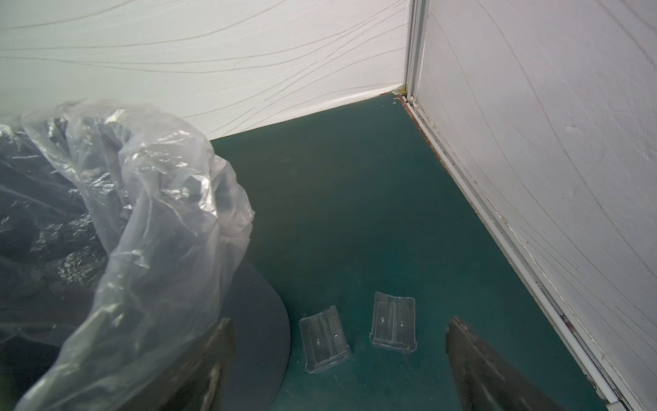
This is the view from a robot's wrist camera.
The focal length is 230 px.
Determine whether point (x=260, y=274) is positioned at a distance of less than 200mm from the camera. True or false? False.
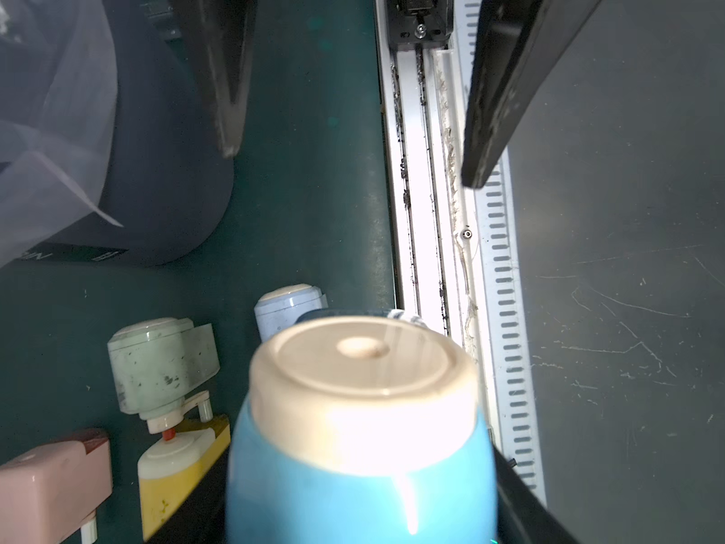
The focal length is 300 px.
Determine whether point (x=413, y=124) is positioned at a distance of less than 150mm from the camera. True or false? False.
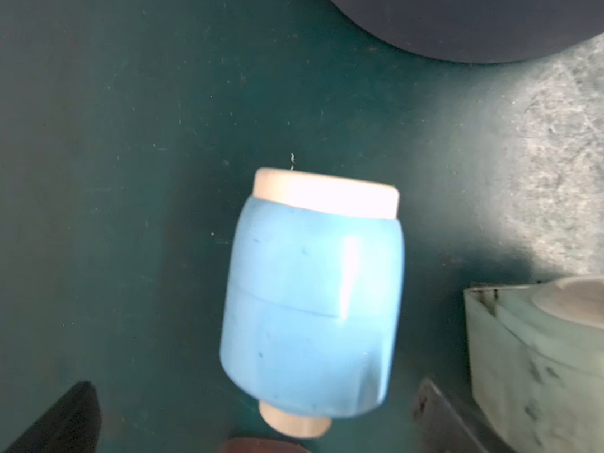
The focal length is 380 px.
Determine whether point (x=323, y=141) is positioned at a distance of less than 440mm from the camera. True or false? True.
